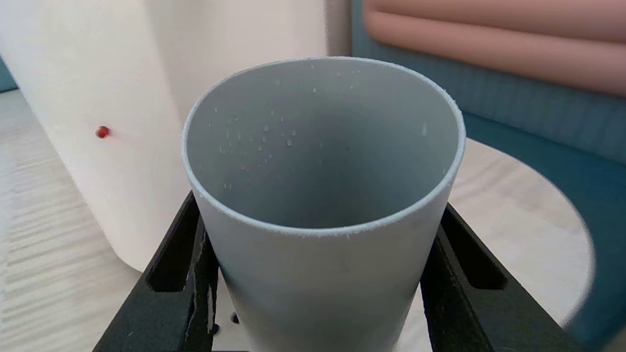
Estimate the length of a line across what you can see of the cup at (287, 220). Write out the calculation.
Real span ≈ 5.2 cm
Edge pixels: (203, 220), (439, 220)
Span in pixels = 439 - 203 = 236 px
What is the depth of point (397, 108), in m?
0.105
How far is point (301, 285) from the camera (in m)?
0.075
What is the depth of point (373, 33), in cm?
121.9
